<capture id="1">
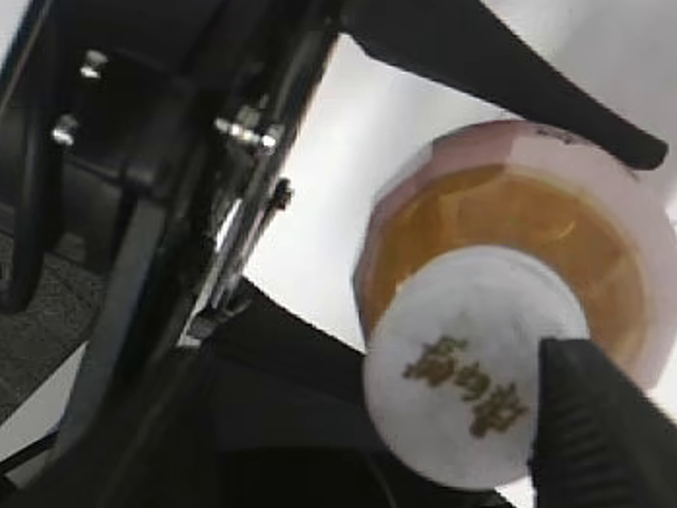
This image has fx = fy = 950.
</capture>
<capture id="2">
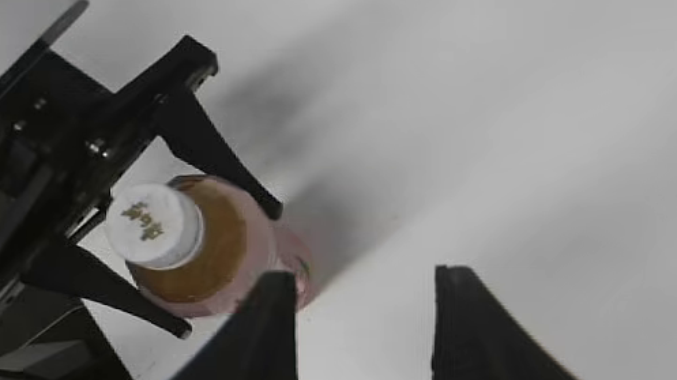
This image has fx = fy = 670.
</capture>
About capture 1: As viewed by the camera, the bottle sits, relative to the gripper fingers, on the right.
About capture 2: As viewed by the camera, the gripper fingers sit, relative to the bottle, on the right.
